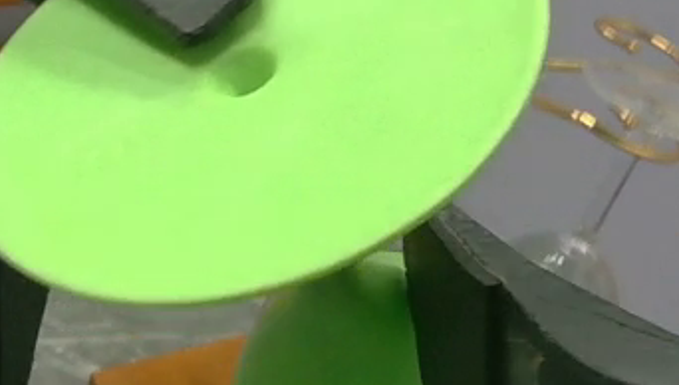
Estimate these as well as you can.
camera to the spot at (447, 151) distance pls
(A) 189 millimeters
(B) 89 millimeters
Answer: B
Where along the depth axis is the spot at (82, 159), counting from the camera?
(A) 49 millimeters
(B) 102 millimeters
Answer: B
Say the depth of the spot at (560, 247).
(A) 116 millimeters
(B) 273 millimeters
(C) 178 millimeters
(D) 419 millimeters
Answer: D
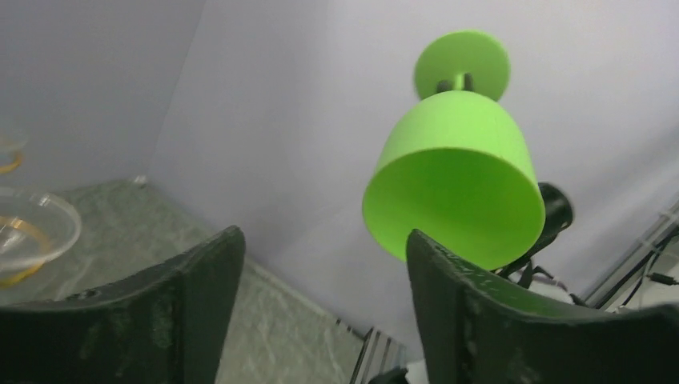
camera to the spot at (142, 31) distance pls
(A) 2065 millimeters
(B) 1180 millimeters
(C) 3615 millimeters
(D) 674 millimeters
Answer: D
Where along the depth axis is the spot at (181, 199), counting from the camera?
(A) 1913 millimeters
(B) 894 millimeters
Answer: B
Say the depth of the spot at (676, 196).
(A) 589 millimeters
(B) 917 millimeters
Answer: A
